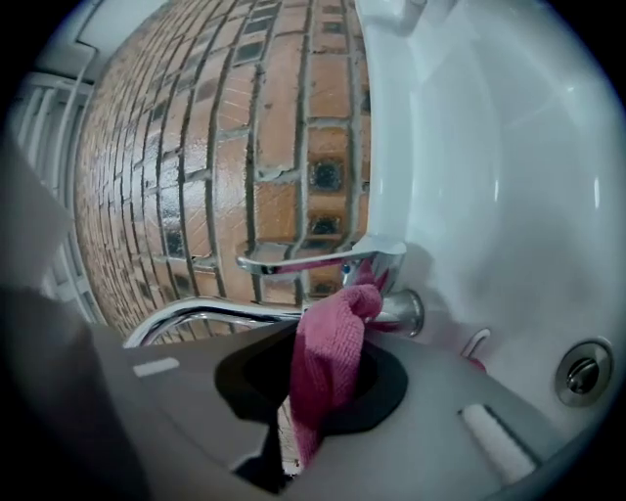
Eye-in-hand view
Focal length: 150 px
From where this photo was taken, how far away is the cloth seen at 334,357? 2.8 in
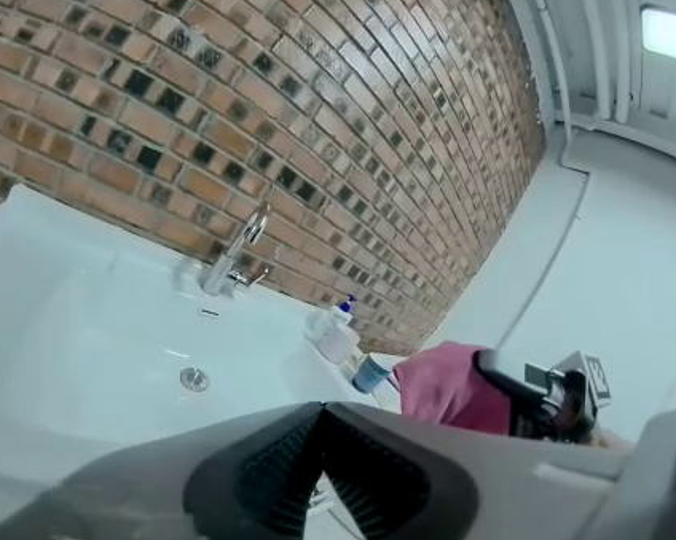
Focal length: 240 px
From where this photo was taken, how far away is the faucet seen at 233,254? 20.6 in
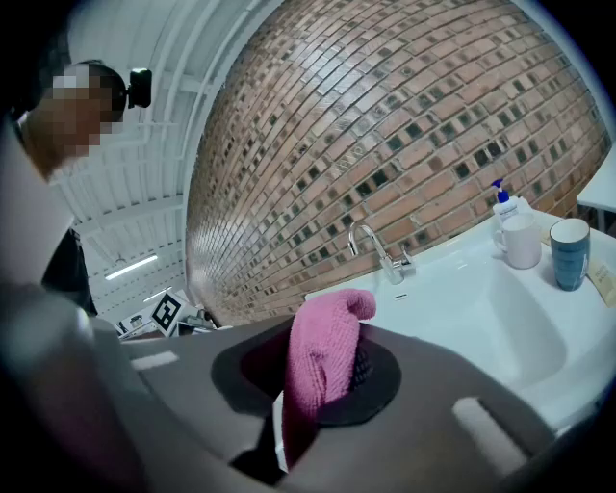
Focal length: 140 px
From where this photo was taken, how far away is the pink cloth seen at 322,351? 2.8 in
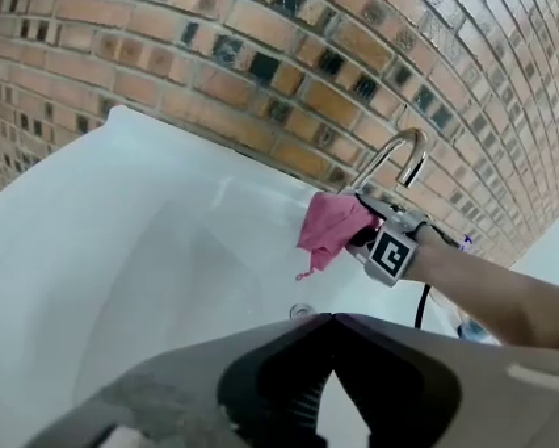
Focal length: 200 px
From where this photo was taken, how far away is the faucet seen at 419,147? 7.9 in
